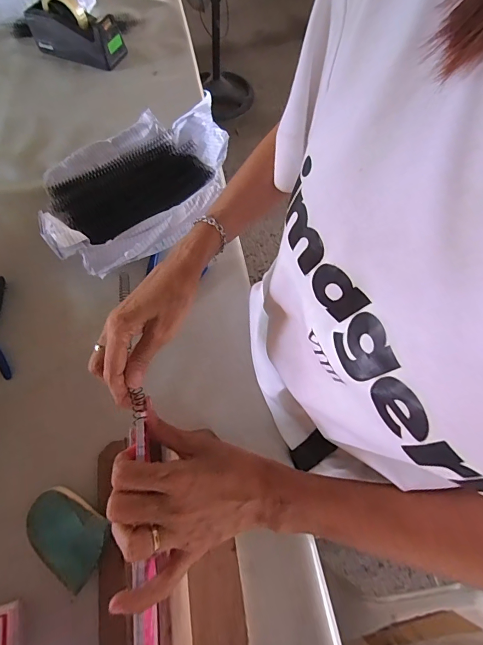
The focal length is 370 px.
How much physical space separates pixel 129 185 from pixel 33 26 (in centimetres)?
47.7

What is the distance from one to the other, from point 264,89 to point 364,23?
1.651 m

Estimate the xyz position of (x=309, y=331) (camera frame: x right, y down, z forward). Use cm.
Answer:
(5.1, 0.2, 30.2)

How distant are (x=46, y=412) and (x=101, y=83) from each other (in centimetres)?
62.6

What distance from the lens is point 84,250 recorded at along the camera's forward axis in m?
0.487

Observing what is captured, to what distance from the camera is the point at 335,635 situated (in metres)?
0.428

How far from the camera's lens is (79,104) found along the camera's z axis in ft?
2.105

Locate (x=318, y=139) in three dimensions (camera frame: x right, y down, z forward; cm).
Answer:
(5.3, -13.0, 24.3)

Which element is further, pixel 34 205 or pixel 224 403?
pixel 34 205

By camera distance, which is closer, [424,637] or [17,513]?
[17,513]

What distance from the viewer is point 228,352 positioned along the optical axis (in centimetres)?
50.4

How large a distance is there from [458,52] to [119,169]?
53.9cm

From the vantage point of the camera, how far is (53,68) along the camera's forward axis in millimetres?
660

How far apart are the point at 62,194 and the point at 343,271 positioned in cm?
49.8

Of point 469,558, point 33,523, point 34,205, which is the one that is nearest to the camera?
point 469,558

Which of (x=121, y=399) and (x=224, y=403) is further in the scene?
(x=224, y=403)

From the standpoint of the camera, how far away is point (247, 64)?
162.1 centimetres

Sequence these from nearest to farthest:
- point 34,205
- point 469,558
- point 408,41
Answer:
1. point 408,41
2. point 469,558
3. point 34,205

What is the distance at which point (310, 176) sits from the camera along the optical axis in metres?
0.250

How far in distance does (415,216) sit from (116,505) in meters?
0.277

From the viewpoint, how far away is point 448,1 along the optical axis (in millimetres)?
151

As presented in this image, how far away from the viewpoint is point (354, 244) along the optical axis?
234 mm

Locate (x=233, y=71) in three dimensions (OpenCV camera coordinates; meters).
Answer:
(-0.041, -1.235, 1.593)
